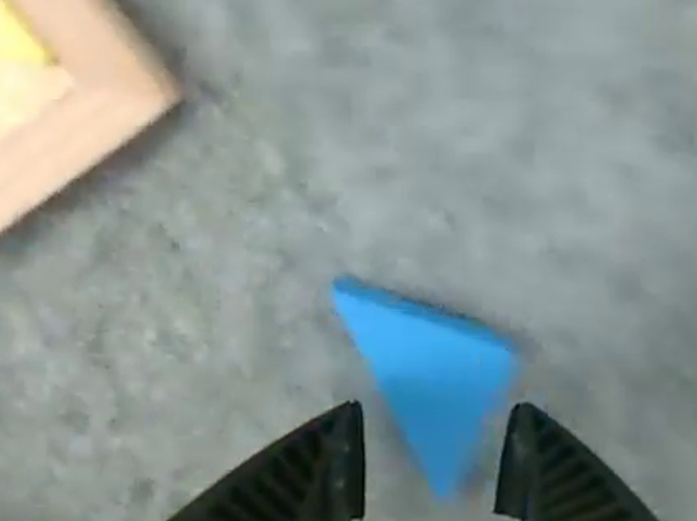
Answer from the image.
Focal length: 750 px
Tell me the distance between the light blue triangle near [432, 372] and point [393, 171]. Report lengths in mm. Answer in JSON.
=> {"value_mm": 38}
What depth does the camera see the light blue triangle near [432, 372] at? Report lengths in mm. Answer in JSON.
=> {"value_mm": 137}
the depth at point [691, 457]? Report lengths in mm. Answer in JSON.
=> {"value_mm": 158}
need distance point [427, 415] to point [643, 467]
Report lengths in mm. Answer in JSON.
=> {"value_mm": 54}
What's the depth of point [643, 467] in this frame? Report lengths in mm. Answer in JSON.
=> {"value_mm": 157}
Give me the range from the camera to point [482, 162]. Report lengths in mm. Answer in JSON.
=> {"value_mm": 131}
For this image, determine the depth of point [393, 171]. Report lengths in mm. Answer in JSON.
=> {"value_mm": 130}
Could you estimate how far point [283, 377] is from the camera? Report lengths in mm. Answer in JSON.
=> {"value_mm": 143}
